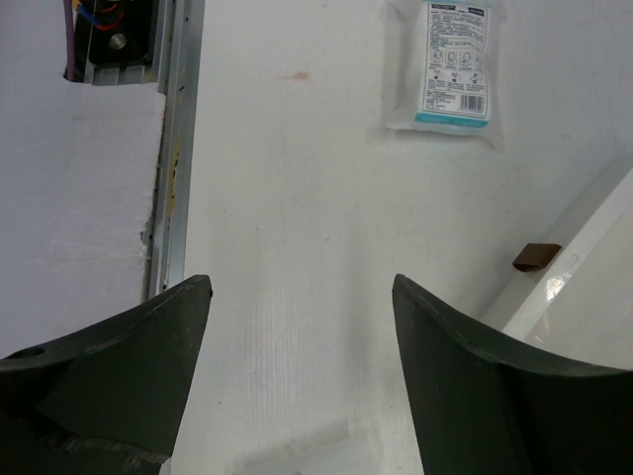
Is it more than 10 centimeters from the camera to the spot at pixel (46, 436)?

no

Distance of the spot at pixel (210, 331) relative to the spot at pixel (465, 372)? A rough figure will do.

30 centimeters

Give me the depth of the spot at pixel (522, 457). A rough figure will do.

6 centimeters

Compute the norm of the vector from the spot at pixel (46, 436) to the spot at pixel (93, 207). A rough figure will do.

37 centimeters

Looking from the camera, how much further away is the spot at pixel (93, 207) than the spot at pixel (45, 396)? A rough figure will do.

32 centimeters

